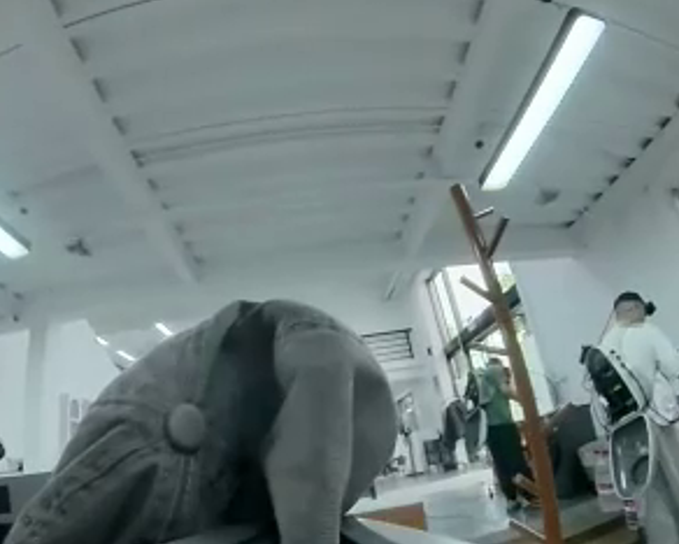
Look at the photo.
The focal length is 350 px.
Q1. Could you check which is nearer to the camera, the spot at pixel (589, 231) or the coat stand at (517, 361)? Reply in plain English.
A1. Going with the coat stand at (517, 361).

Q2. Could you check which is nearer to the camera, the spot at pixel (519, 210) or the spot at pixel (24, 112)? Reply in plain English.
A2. Going with the spot at pixel (24, 112).

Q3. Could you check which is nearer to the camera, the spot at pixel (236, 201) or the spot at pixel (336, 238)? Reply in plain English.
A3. Going with the spot at pixel (236, 201).

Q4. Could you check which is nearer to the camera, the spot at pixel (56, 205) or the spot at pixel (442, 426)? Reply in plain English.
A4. Going with the spot at pixel (56, 205).

